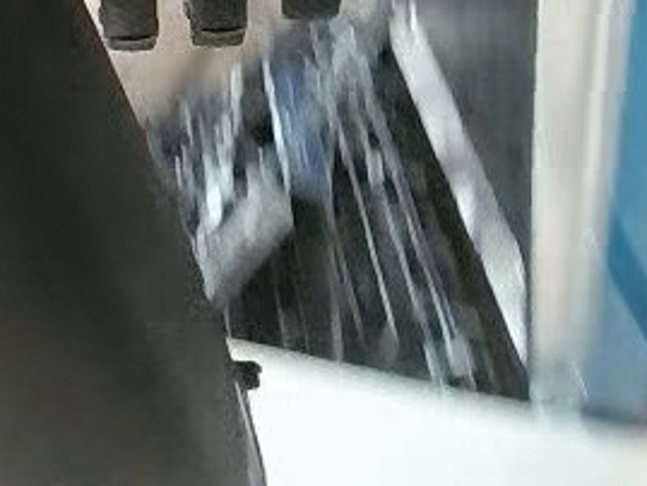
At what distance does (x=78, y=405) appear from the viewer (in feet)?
0.233

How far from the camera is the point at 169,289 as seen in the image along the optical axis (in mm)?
78

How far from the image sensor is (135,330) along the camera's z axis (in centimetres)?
7.3

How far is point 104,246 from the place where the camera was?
6.7 centimetres

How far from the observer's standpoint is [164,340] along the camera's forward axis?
7.8cm

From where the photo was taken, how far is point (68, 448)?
0.073 m

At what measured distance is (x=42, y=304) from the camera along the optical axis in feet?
0.206

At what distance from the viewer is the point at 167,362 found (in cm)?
7.9

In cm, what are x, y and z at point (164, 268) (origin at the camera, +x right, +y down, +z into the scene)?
(-1.7, 0.3, 7.6)

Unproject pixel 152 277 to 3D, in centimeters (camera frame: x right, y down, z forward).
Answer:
(-1.7, 0.4, 7.4)

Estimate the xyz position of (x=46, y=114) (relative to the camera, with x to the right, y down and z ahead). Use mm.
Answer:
(-23, -11, 57)

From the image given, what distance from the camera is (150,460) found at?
8.2 cm
